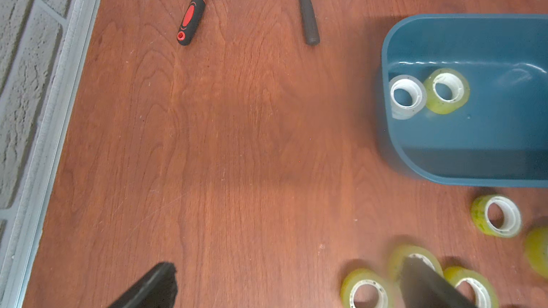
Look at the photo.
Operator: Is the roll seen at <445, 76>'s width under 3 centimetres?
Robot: No
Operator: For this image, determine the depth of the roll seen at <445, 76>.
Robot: Maybe 284 millimetres.
